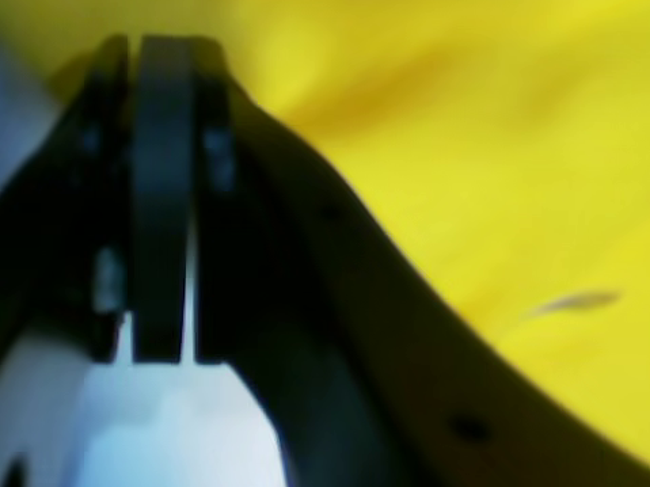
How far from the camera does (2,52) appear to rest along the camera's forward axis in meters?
0.169

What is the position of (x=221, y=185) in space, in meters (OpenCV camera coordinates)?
(-0.013, -0.007, 0.090)

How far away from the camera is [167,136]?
3.44 inches

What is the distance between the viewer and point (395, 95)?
171 millimetres

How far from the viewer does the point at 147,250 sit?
88 mm

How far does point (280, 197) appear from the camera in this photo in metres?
0.084

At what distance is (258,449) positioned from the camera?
212 millimetres

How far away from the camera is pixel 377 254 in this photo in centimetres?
7.9

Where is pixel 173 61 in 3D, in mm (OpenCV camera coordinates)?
(-21, -25, 99)

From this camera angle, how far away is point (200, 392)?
8.09 inches

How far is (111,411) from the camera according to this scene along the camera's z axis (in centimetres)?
20.2
